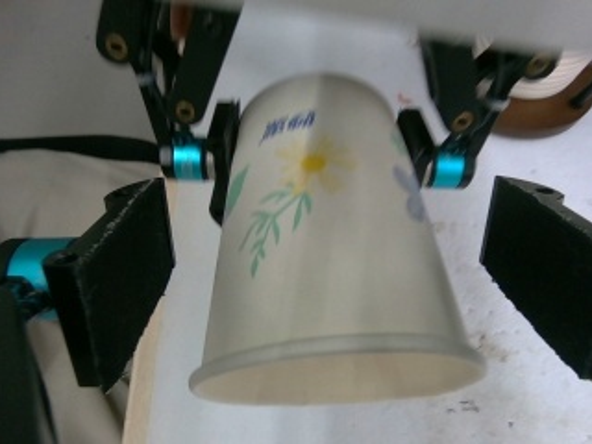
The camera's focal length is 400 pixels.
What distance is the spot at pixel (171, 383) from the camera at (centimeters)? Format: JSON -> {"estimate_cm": 20.8}
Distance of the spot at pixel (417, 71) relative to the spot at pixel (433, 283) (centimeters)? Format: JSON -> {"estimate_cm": 23.6}
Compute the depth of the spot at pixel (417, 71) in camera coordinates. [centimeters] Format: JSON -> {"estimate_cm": 27.9}
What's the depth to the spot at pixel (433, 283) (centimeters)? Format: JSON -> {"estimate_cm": 8.2}
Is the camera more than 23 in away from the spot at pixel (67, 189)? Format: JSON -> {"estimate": false}
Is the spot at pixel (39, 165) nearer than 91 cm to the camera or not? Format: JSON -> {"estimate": true}
